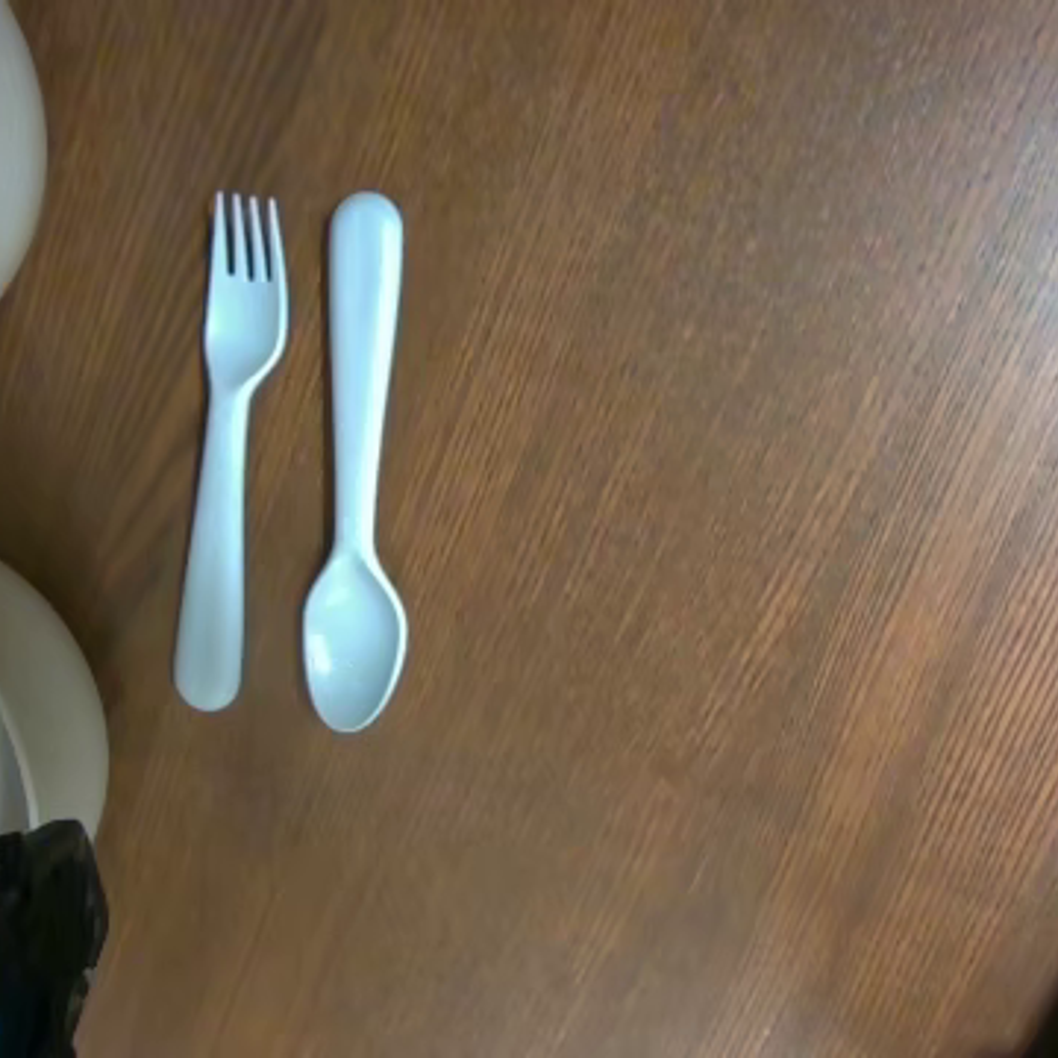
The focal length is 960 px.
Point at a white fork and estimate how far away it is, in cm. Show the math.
Position in the image: (230, 442)
Edges: (212, 710), (256, 198)
Span in the image = sqrt((256 - 212)^2 + (710 - 198)^2) = 514 px
Actual span: about 16.2 cm
Distance from the camera = focal length * actual span / span in the image = 960 * 16.2 / 514 = 30.3 cm
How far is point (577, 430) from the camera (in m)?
0.286
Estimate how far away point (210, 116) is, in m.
0.285
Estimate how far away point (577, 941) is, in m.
0.312
